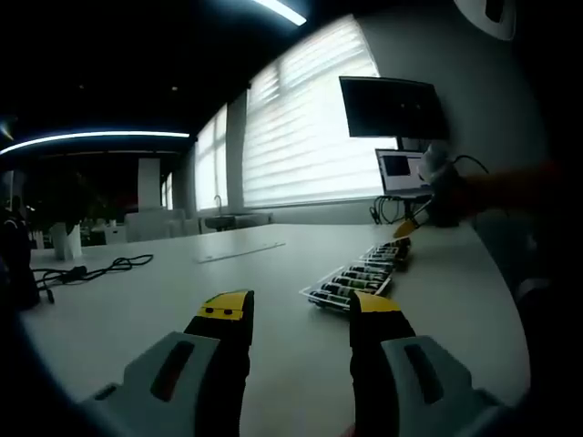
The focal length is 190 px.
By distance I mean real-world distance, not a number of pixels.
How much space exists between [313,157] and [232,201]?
4.710ft

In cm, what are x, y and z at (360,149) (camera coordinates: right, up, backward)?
(42.7, 46.0, -119.2)

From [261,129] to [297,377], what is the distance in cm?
210.0

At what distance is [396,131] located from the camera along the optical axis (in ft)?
2.555

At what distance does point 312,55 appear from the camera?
1281 mm

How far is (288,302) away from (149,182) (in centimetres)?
538.4

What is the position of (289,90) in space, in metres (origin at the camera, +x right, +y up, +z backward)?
(-0.073, 1.214, -1.544)

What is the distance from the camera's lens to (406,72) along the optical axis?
790mm

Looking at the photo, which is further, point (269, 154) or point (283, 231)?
point (269, 154)

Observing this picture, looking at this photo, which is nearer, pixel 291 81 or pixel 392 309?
pixel 392 309

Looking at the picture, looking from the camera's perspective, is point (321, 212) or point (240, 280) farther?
point (321, 212)

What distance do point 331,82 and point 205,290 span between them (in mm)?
1586

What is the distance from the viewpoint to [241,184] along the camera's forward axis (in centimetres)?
225.7

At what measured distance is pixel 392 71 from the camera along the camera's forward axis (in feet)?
2.802

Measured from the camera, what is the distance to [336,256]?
440 mm

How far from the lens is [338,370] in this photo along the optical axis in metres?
0.119

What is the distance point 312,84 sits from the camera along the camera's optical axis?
135.1 cm
